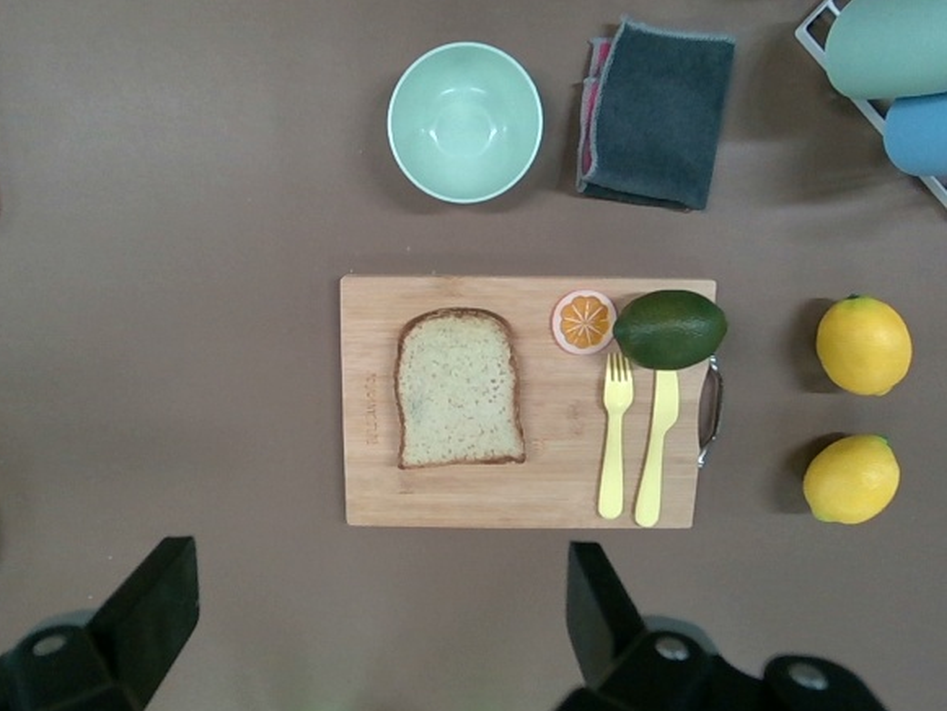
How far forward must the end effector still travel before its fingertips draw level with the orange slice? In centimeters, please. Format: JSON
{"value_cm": 39.1}

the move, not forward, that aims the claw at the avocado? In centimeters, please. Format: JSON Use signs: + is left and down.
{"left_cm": -20.4, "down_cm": -2.0}

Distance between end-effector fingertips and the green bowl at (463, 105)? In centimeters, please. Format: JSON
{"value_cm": 43.6}

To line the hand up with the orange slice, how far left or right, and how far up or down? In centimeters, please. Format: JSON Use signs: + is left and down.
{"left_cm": -14.8, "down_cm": -2.3}

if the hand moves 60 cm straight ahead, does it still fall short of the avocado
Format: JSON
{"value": false}

